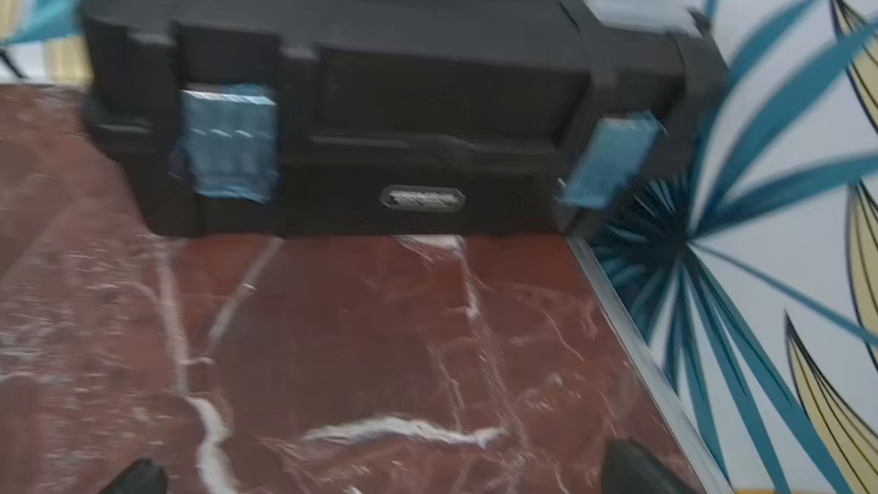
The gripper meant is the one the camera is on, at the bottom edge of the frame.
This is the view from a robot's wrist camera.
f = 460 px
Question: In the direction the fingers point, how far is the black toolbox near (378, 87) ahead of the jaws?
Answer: 19.7 cm.

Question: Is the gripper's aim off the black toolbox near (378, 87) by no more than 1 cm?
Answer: No.

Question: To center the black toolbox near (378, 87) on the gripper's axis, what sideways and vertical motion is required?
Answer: Left by 0.5 cm and up by 2.8 cm.

